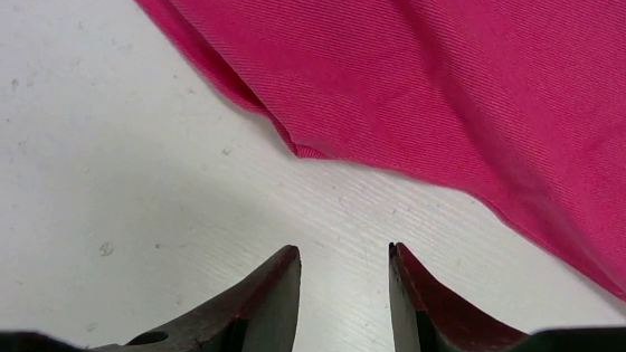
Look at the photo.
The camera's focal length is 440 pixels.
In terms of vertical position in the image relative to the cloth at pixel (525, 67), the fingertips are further down.
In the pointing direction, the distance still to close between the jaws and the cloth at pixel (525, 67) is 11.0 cm.
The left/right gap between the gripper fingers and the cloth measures 8.9 cm to the right.
